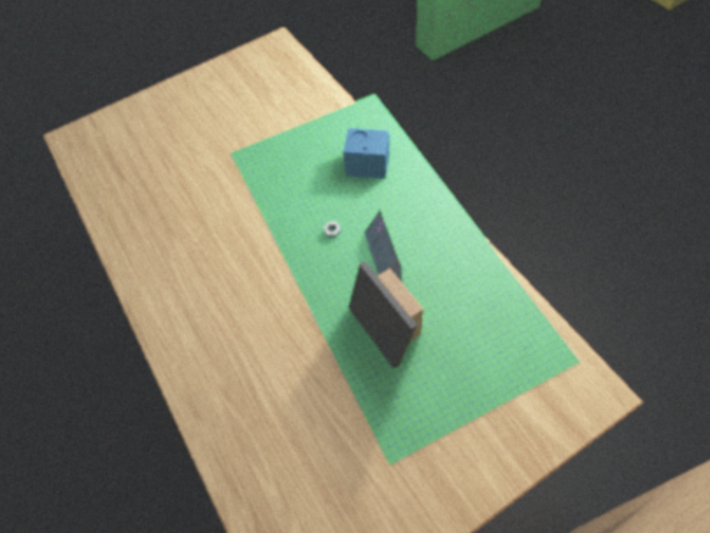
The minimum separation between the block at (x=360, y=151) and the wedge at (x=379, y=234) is 10.9 cm.
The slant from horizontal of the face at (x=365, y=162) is 88°.
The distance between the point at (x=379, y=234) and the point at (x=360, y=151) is 16.1 cm.
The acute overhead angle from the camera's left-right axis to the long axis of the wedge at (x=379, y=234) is 75°.
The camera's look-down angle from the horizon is 59°.
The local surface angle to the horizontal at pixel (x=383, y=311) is 73°.
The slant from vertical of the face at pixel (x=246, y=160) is 90°.
